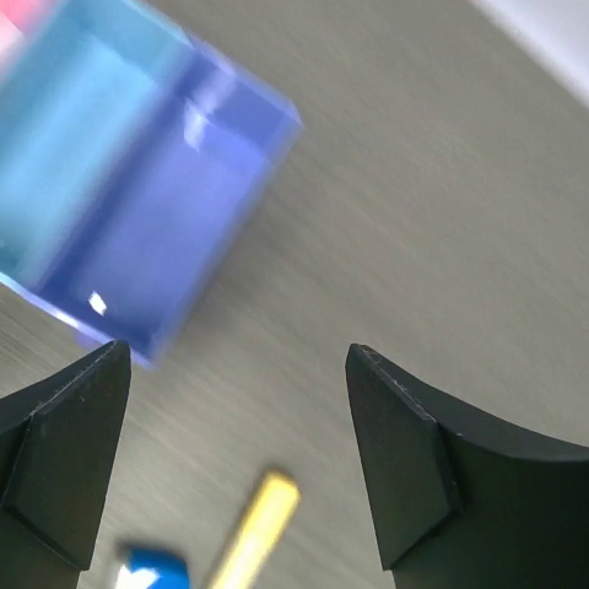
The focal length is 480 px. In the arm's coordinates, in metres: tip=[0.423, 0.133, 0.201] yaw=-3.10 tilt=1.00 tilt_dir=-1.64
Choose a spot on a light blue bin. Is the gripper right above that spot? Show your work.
Light blue bin: pixel (12, 189)
Going straight down, the gripper lands at: (195, 350)
Offset right in the picture ≈ -0.122 m
Offset up in the picture ≈ 0.103 m
Picture right, in the arm's axes = (cos(yaw), sin(yaw)) = (cos(-3.10), sin(-3.10)) = (-0.999, -0.042)
Picture up, in the arm's axes = (-sin(yaw), cos(yaw)) = (0.042, -0.999)
Move = offset right · picture right + offset up · picture up = -0.122 · (-0.999, -0.042) + 0.103 · (0.042, -0.999) = (0.126, -0.098) m
Target = tip + move = (0.423, 0.133) + (0.126, -0.098) = (0.549, 0.035) m
Distance to move = √(0.126² + (-0.098)²) = 0.160 m
Lined up (within 0.02 m)? 0.160 ≥ 0.02, so no
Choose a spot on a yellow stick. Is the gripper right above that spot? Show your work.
Yellow stick: pixel (276, 497)
Going straight down, the gripper lands at: (195, 350)
Offset right in the picture ≈ 0.054 m
Offset up in the picture ≈ -0.095 m
Picture right, in the arm's axes = (cos(yaw), sin(yaw)) = (cos(-3.10), sin(-3.10)) = (-0.999, -0.042)
Picture up, in the arm's axes = (-sin(yaw), cos(yaw)) = (0.042, -0.999)
Move = offset right · picture right + offset up · picture up = 0.054 · (-0.999, -0.042) + (-0.095) · (0.042, -0.999) = (-0.058, 0.093) m
Target = tip + move = (0.423, 0.133) + (-0.058, 0.093) = (0.365, 0.226) m
Distance to move = √((-0.058)² + 0.093²) = 0.110 m
Lined up (within 0.02 m)? 0.110 ≥ 0.02, so no
